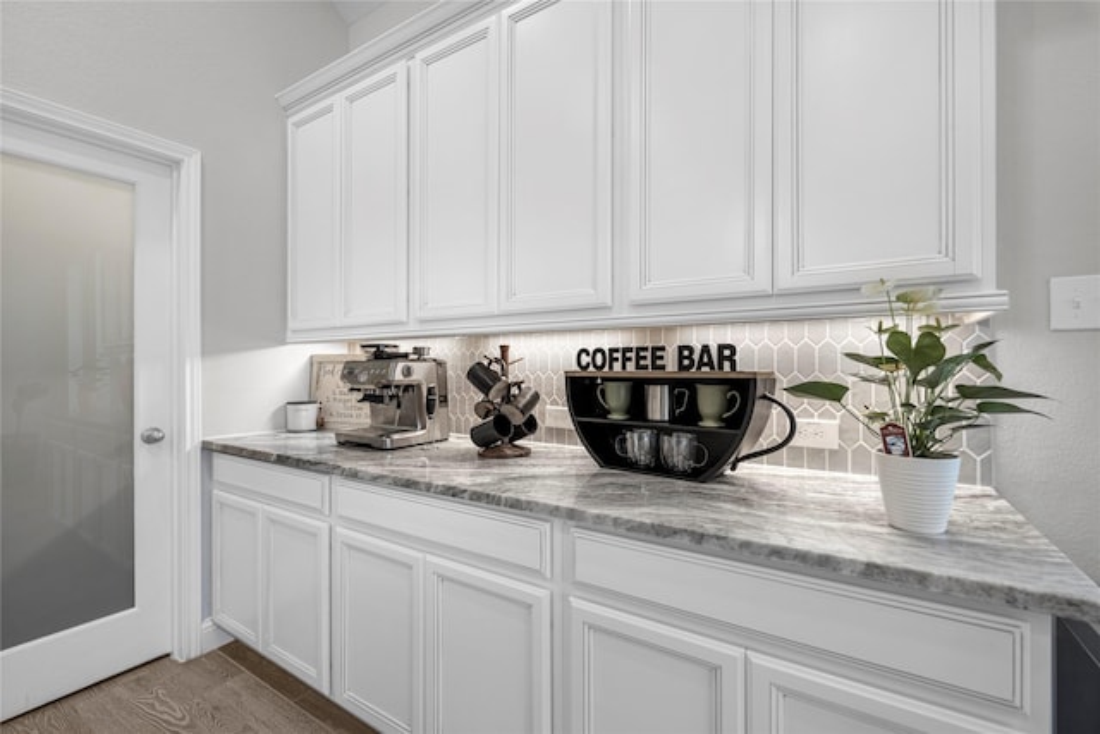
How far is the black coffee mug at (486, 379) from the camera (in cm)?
181.2
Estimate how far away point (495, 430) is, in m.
1.785
